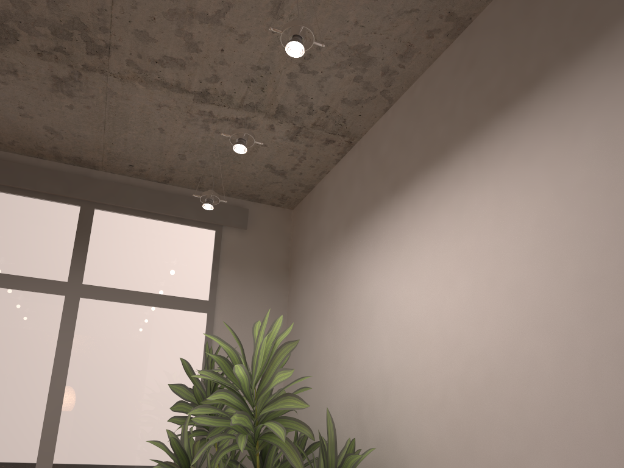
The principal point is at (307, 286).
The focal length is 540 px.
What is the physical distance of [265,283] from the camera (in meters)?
4.42

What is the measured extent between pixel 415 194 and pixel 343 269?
87 cm

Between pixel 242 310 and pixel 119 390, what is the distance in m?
1.09

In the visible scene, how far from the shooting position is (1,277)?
369cm

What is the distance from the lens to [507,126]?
216 cm

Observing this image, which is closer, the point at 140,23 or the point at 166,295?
the point at 140,23

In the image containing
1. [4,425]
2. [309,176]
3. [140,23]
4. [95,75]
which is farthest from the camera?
[309,176]

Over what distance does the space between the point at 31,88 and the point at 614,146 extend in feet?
10.0

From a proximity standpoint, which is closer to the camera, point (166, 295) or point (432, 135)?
point (432, 135)

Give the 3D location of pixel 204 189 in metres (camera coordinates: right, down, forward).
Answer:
(-0.84, -0.78, 4.37)

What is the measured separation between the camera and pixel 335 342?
344 centimetres

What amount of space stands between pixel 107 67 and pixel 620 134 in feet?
8.30

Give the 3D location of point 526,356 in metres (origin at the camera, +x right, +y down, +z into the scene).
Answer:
(0.77, 0.25, 1.89)

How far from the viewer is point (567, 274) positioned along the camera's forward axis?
1.77m

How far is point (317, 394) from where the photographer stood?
359 centimetres

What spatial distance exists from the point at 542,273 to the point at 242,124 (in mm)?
2205

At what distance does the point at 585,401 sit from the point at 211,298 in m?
3.04

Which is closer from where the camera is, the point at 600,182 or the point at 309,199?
the point at 600,182

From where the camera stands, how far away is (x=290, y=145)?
3.64 metres

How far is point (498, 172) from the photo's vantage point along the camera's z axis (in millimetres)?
2177

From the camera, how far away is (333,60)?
110 inches

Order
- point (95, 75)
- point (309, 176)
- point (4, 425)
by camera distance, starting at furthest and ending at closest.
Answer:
point (309, 176) > point (4, 425) > point (95, 75)

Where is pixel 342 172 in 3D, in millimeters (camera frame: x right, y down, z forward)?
(241, -792, 3733)
